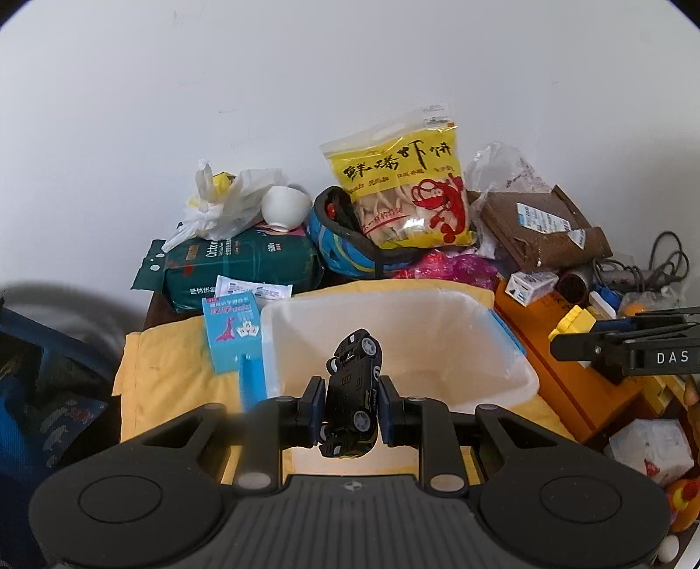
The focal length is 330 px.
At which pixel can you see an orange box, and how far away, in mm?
(561,387), 425 mm

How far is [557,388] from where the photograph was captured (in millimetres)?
434

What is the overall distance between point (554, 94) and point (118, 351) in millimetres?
1393

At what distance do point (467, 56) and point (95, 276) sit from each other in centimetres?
100.4

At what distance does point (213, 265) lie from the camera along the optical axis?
1.639 ft

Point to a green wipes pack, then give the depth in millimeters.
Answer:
(236,267), 513 millimeters

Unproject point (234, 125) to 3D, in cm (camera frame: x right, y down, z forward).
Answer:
(-22.2, -35.8, 52.7)

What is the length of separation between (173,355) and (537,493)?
45.5cm

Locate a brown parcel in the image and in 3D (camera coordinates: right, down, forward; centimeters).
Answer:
(542, 228), at (36.8, -15.9, 53.0)

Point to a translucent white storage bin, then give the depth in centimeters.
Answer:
[516, 363], 32.5 centimeters

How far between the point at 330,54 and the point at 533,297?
0.577 m

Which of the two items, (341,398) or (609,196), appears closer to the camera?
(341,398)

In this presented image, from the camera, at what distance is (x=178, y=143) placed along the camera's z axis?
1.685 ft

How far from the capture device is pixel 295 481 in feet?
0.200

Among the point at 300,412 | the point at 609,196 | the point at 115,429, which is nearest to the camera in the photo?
the point at 300,412

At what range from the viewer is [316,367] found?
1.397 ft

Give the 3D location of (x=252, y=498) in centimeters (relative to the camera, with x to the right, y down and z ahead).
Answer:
(-1.9, 3.7, 5.5)

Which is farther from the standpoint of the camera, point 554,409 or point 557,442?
point 554,409

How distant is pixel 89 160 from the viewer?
0.454 meters

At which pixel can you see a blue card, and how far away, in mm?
(231, 337), 407 mm

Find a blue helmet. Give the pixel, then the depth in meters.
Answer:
(345, 245), 0.558 meters

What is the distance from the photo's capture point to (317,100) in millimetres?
534

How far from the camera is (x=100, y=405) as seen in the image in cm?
50.1
